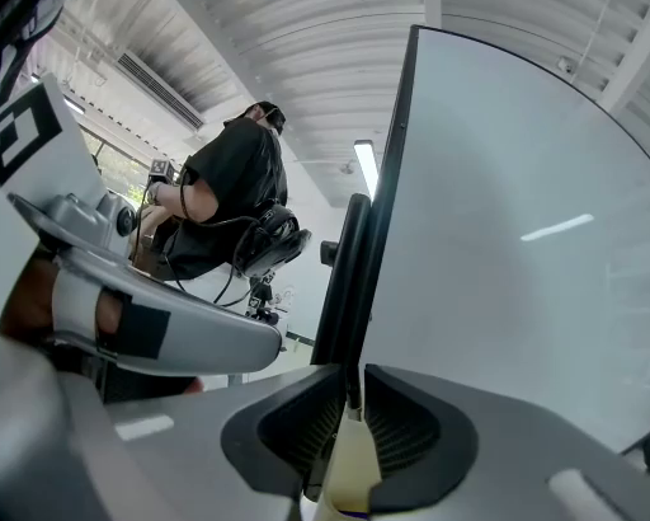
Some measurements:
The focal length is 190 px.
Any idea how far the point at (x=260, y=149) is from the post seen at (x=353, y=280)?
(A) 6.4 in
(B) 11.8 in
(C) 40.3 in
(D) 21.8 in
D
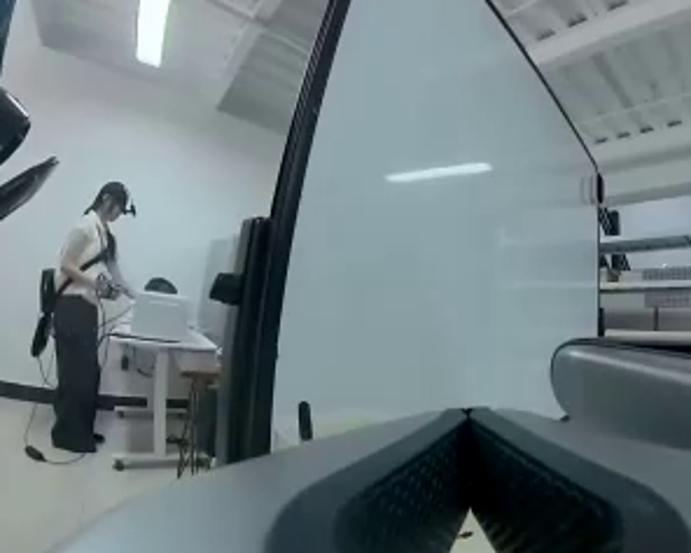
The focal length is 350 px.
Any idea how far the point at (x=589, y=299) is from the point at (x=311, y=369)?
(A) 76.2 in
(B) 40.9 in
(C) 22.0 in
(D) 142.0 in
B
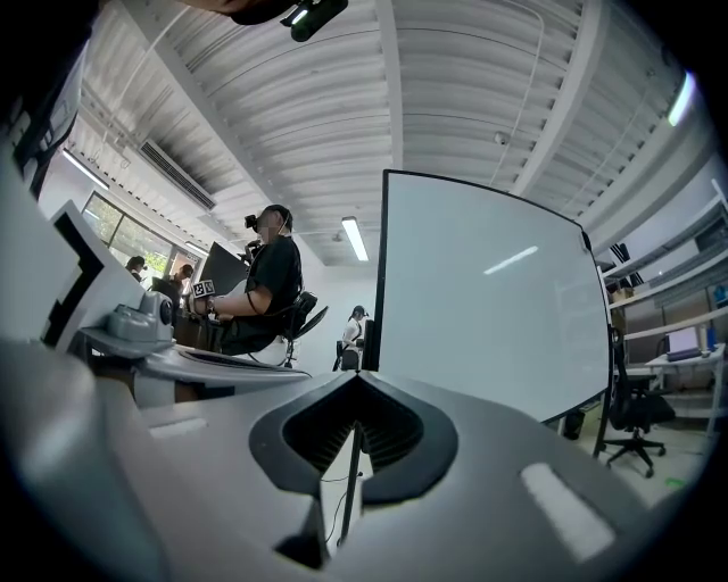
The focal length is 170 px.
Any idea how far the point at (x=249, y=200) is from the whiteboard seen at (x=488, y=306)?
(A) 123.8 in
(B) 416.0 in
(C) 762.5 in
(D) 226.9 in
A
